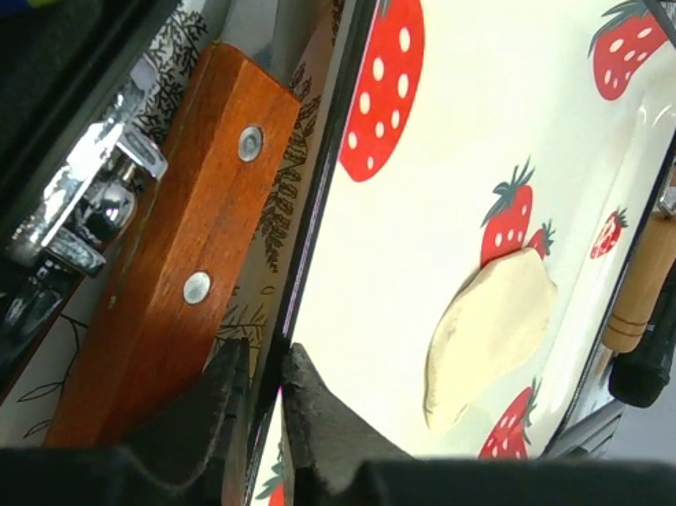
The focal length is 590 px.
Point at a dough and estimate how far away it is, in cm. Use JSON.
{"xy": [491, 328], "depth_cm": 27.5}
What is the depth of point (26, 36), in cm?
5.4
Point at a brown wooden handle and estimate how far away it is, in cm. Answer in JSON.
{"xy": [665, 232], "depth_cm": 45.7}
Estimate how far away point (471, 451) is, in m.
0.327
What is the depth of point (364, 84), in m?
0.153
